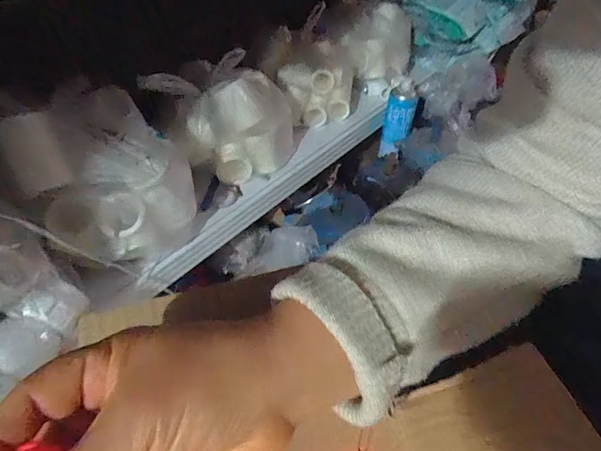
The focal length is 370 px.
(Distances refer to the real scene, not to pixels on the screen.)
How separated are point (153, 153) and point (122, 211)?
0.302 ft

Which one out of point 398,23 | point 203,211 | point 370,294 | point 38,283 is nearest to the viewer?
point 370,294

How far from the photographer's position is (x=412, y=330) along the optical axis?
0.575ft

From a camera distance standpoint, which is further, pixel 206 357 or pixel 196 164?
pixel 196 164

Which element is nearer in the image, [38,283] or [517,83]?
[517,83]

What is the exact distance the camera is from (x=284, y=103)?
707 mm

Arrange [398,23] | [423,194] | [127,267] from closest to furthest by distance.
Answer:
[423,194]
[127,267]
[398,23]

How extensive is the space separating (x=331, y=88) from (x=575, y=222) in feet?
2.253

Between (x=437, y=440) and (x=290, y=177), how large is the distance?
0.590m

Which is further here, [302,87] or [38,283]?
[302,87]

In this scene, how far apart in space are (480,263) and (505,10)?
115.2cm

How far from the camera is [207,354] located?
15.0 cm

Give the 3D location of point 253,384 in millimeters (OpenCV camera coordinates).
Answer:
(-19, 63, 146)

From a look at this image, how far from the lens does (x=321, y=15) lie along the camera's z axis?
88.7 cm

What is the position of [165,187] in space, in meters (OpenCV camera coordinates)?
(-0.194, -0.054, 0.534)

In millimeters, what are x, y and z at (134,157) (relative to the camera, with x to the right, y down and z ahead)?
(-229, -93, 511)

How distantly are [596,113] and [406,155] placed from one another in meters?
0.650

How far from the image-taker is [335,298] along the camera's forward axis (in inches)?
6.51

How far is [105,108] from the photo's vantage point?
55.1cm

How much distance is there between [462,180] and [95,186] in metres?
0.461

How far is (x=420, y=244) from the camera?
7.57 inches

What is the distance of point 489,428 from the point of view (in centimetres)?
19.4

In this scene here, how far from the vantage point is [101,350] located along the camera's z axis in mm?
157
